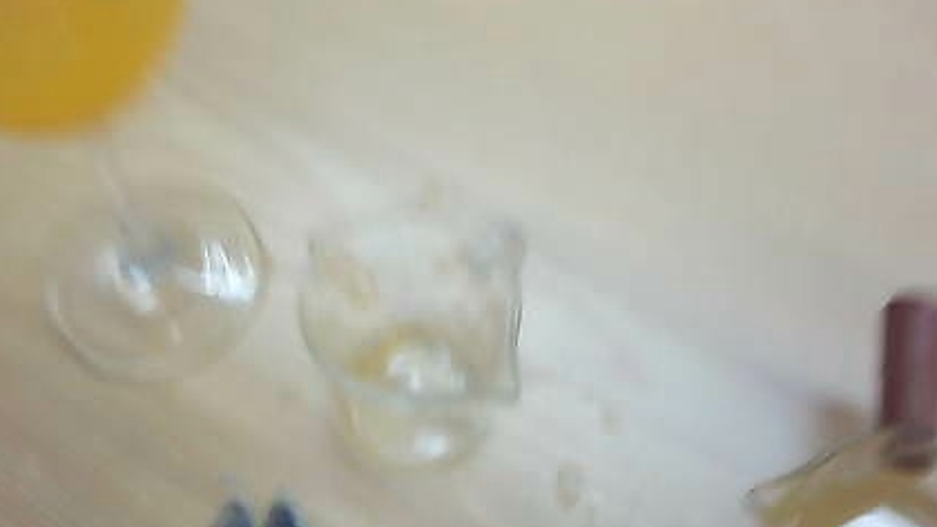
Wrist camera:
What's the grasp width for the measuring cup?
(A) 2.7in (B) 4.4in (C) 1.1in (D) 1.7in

(A)

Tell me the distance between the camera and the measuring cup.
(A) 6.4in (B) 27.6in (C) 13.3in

(C)

